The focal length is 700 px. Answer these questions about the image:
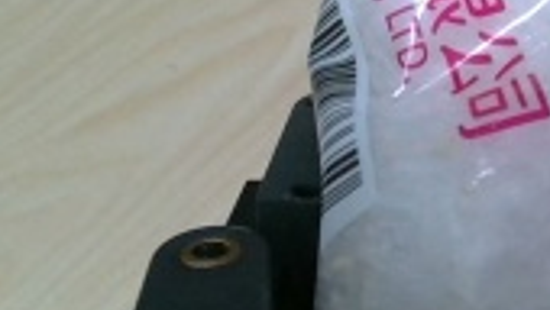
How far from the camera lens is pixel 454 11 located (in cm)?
9.0

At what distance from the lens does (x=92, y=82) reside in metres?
0.22

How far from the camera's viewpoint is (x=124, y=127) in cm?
20.5

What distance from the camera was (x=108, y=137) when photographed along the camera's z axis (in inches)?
8.08

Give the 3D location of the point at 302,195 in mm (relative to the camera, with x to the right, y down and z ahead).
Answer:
(4, 5, 90)

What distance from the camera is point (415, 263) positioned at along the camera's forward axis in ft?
0.24

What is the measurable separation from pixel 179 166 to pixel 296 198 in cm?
10.7

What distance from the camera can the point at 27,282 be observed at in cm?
18.7

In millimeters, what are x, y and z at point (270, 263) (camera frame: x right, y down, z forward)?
(0, 12, 79)

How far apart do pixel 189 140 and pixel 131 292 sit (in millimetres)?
43

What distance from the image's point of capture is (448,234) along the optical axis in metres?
0.07

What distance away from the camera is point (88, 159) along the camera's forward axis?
0.666ft

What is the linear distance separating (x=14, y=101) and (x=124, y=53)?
0.03m

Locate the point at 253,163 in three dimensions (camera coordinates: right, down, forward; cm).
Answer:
(-0.4, 0.2, 18.5)

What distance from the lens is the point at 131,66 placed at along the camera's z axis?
219 mm
